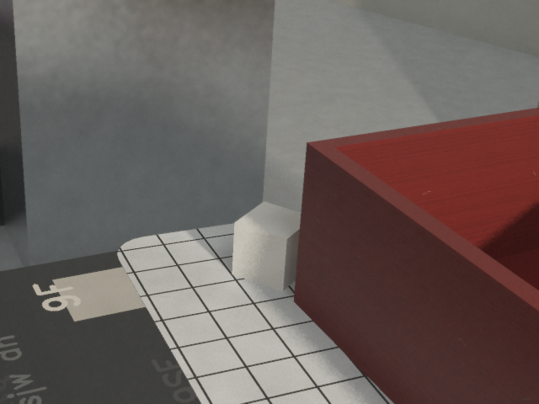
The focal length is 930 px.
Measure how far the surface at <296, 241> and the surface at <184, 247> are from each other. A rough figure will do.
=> 6 cm
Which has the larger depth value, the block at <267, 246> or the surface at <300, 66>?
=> the surface at <300, 66>
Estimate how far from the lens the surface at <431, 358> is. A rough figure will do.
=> 32 cm
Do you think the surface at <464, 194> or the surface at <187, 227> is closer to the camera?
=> the surface at <464, 194>
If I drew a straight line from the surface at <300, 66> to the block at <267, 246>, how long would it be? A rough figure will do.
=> 330 cm
